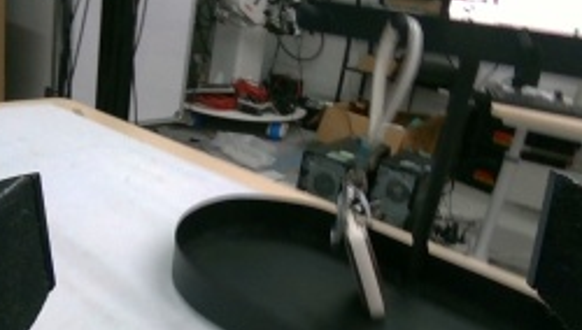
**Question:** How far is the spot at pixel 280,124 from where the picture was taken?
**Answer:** 291.1 cm.

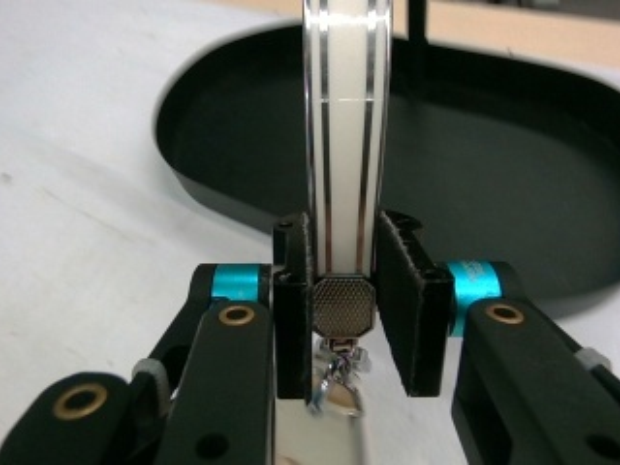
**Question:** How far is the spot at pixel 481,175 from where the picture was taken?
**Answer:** 24.4 cm.

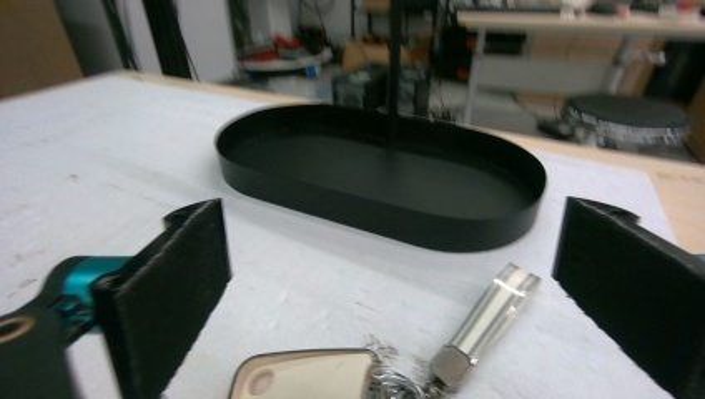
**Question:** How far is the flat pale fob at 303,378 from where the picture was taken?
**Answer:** 15.9 cm.

